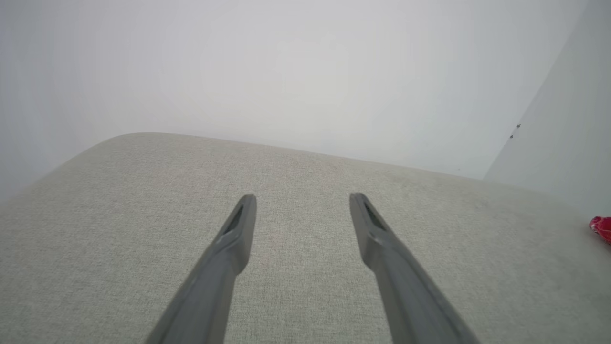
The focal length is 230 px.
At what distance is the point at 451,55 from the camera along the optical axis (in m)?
0.591

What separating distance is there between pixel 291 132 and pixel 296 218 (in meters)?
0.389

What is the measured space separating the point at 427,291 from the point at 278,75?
590mm

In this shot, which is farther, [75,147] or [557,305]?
[75,147]

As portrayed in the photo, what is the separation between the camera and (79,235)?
0.237 m

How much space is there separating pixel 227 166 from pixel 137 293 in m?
0.222

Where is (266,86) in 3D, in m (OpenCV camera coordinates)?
(-0.095, -0.194, 0.596)

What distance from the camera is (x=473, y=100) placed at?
2.136ft

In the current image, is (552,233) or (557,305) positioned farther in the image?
(552,233)

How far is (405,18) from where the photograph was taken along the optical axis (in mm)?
544

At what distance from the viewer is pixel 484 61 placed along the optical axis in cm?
60.5

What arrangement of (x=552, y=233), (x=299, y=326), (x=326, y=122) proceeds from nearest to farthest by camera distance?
(x=299, y=326) < (x=552, y=233) < (x=326, y=122)

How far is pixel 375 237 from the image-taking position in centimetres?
8.1

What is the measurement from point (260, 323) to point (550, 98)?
3.122ft

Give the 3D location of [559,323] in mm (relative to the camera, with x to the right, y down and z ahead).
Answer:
(276, 174, 236)

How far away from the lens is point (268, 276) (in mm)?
228

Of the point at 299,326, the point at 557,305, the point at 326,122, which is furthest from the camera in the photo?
the point at 326,122

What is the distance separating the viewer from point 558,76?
636 mm

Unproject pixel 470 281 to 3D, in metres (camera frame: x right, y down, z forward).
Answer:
(0.187, 0.133, 0.261)

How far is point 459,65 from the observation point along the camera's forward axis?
1.987ft

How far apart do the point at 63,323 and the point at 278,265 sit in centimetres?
17.3

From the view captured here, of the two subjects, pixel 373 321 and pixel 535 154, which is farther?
pixel 535 154

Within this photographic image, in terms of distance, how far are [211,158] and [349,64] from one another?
40.1 cm
